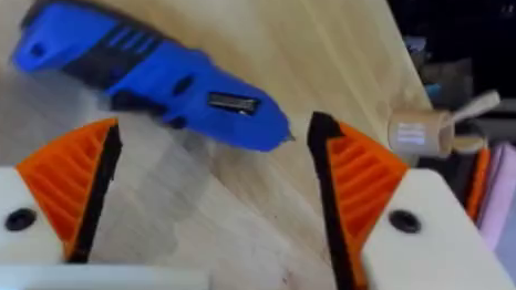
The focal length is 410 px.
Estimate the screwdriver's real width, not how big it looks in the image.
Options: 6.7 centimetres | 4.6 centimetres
4.6 centimetres
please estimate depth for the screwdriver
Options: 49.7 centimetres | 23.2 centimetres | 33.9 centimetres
23.2 centimetres
